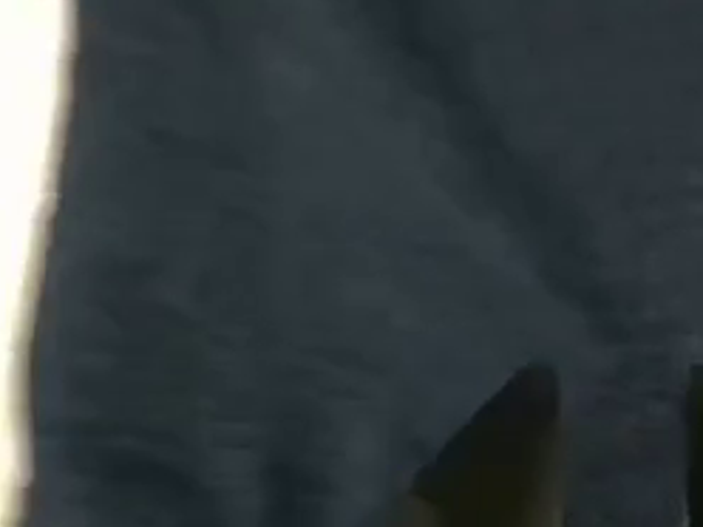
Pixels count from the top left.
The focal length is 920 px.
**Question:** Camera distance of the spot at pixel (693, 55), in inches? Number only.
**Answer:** 7.1

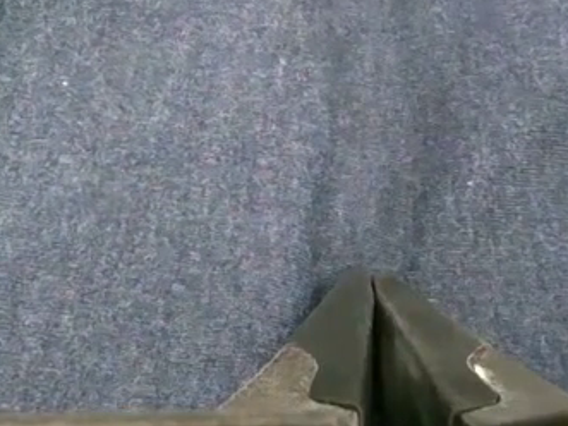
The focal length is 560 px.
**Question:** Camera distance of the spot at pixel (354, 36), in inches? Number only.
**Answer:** 5.3

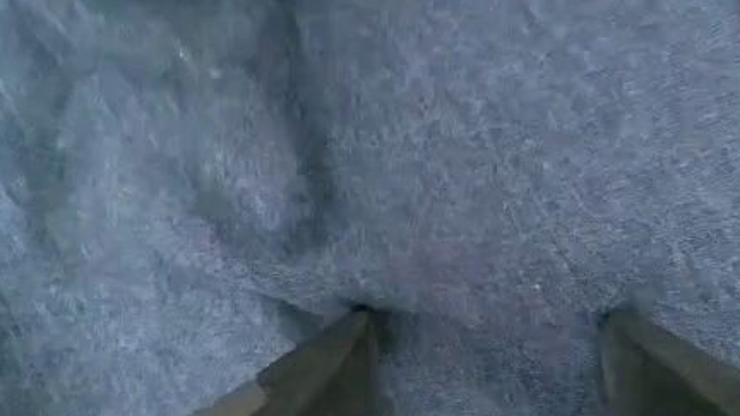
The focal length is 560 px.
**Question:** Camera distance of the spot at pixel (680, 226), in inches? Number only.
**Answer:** 3.8

